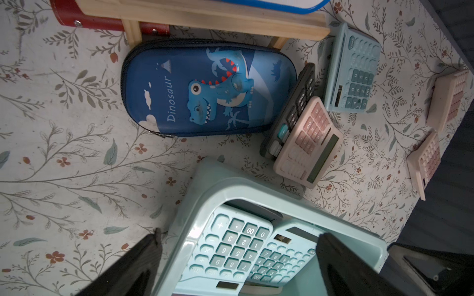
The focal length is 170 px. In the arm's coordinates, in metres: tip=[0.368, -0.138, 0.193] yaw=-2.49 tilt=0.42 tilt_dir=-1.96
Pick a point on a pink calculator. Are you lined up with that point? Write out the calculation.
Pink calculator: at (308, 143)
Spot straight below the gripper: (220, 207)
Error right in the image ≈ 0.170 m
Error up in the image ≈ 0.009 m
Image right, in the arm's axes = (cos(yaw), sin(yaw)) = (cos(-2.49), sin(-2.49)) = (-0.795, -0.606)
Image up, in the arm's axes = (-sin(yaw), cos(yaw)) = (0.606, -0.795)
Move = error right × image right + error up × image up = 0.170 × (-0.795, -0.606) + 0.009 × (0.606, -0.795) = (-0.130, -0.110) m
New position = tip + move = (0.368, -0.138) + (-0.130, -0.110) = (0.238, -0.248) m
Length of the move = √((-0.130)² + (-0.110)²) = 0.170 m
Lined up (within 0.02 m)? 0.170 ≥ 0.02, so no
